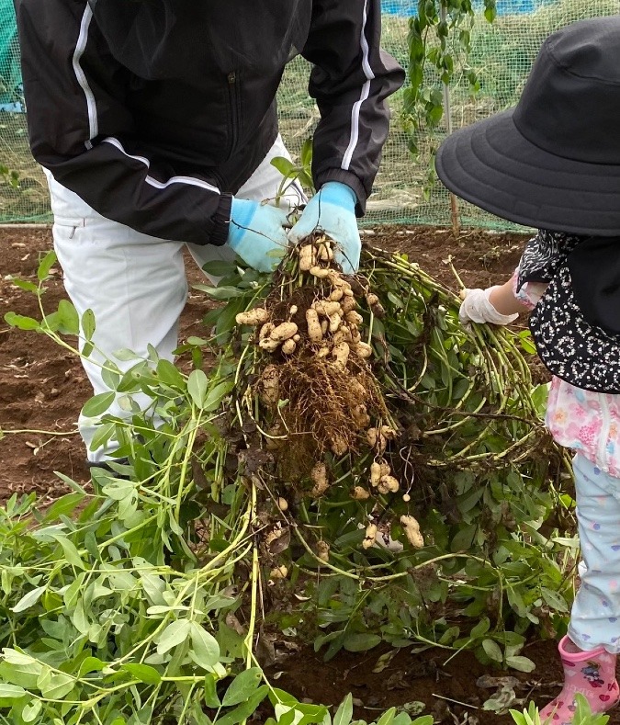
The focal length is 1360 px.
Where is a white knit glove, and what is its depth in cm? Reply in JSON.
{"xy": [481, 309], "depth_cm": 174.9}
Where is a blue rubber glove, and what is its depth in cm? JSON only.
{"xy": [332, 222], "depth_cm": 187.2}
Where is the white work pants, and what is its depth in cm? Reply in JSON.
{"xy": [133, 279], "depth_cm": 207.0}
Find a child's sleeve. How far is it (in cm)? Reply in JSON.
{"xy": [527, 290], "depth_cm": 167.0}
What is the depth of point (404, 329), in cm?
178.8
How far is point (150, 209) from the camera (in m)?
1.919
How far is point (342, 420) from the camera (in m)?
1.557
